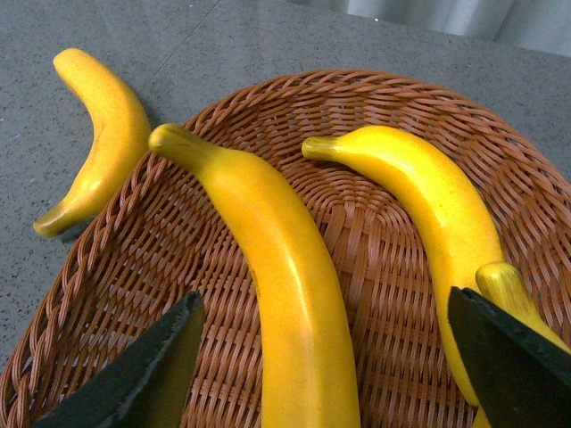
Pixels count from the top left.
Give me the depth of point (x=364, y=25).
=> 39.2 centimetres, roughly.
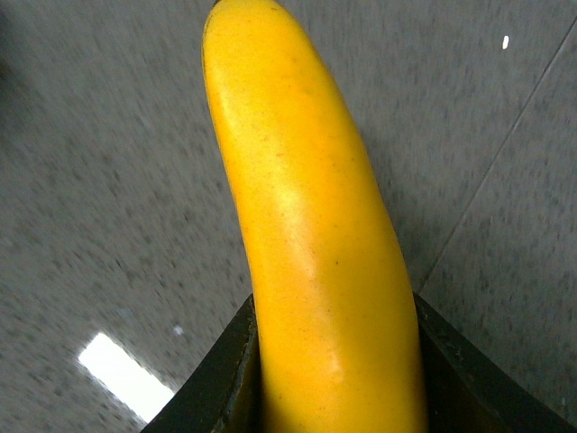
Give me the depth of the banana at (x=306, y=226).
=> 7.1 centimetres, roughly.
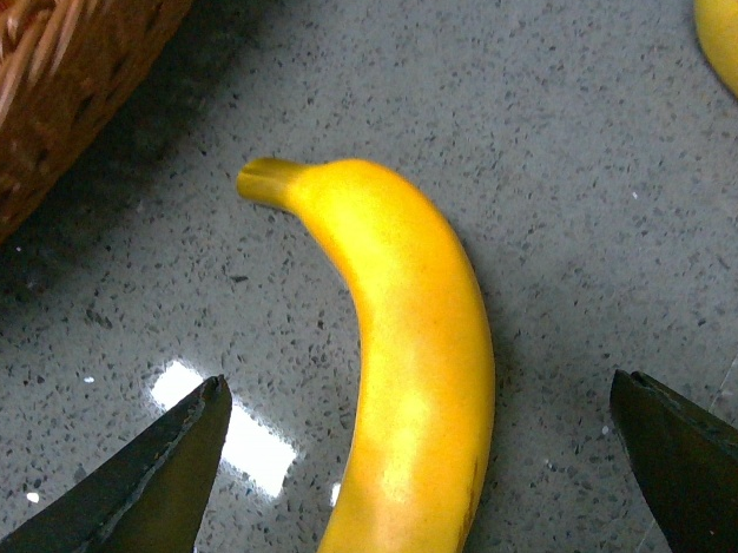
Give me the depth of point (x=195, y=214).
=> 17.5 centimetres, roughly.
